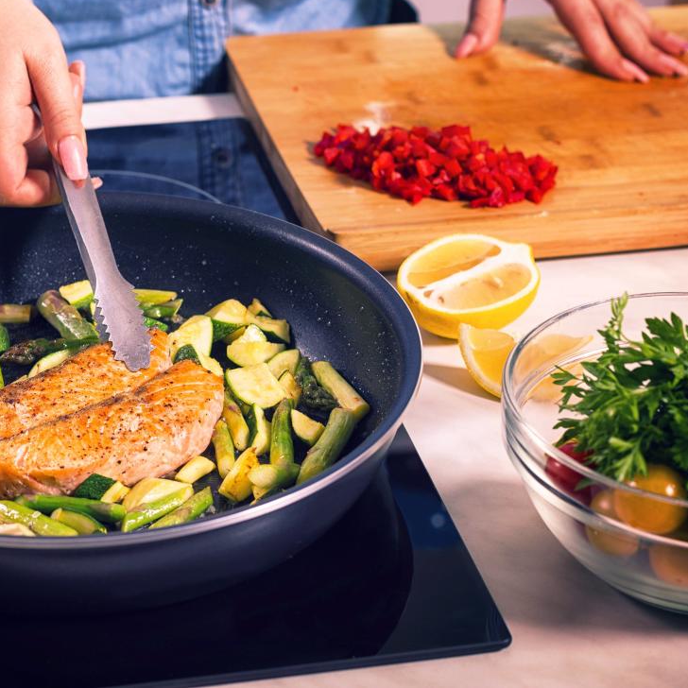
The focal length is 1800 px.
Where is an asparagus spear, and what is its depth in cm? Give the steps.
Location: (76, 507)
Opposite edges: (15, 499), (125, 513)
Size in pixels = √((125 - 15)² + (513 - 499)²) = 111 px
Physical size ≈ 4.1 cm
Depth = focal length · physical size / size in pixels = 1800 · 4.1 / 111 = 66.5 cm
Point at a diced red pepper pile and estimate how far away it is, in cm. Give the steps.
Location: (437, 165)
Opposite edges: (315, 146), (552, 182)
Size in pixels = √((552 - 315)² + (182 - 146)²) = 240 px
Physical size ≈ 11.4 cm
Depth = focal length · physical size / size in pixels = 1800 · 11.4 / 240 = 85.5 cm
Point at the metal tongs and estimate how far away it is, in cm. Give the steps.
Location: (103, 275)
Opposite edges: (57, 162), (136, 369)
Size in pixels = √((136 - 57)² + (369 - 162)²) = 222 px
Physical size ≈ 8.9 cm
Depth = focal length · physical size / size in pixels = 1800 · 8.9 / 222 = 72.2 cm
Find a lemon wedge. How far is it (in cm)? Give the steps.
Location: (469, 283)
Opposite edges: (399, 289), (540, 275)
Size in pixels = √((540 - 399)² + (289 - 275)²) = 142 px
Physical size ≈ 6.1 cm
Depth = focal length · physical size / size in pixels = 1800 · 6.1 / 142 = 77.3 cm
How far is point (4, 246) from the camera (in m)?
0.796
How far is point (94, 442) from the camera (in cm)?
68.5
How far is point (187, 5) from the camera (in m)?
1.071
